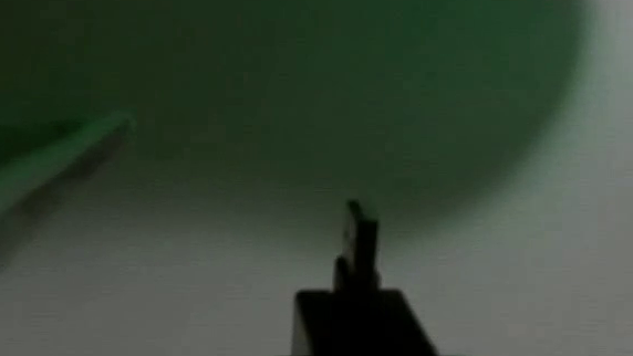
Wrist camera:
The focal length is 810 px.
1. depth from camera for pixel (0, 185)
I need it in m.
Roughly 0.215m from the viewpoint.
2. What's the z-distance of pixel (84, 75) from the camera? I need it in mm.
I'd estimate 233mm.
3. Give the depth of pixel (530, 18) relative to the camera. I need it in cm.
Depth: 32.1cm.
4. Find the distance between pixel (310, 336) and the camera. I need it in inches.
5.8in from the camera.
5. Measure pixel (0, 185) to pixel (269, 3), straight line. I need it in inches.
Straight line: 4.1in.
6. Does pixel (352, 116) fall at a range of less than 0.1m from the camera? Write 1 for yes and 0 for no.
0
